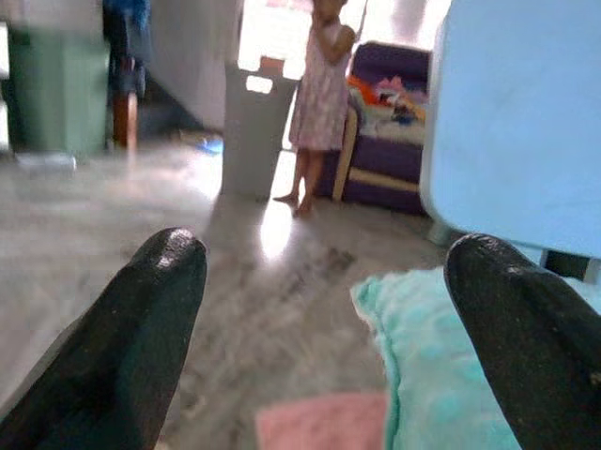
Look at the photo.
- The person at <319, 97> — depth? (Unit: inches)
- 64.8 in
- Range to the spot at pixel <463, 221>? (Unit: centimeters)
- 30.4 cm
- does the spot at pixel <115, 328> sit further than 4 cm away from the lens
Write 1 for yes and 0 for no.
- 1
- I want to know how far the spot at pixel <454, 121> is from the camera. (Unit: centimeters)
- 28.8 cm
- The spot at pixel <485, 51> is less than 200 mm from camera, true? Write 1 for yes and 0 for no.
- 0
